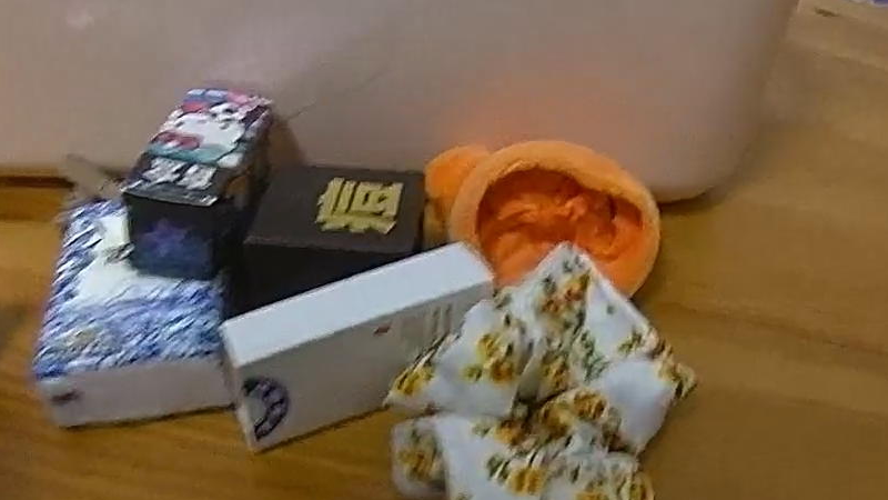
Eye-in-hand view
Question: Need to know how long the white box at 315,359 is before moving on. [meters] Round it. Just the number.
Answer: 0.06

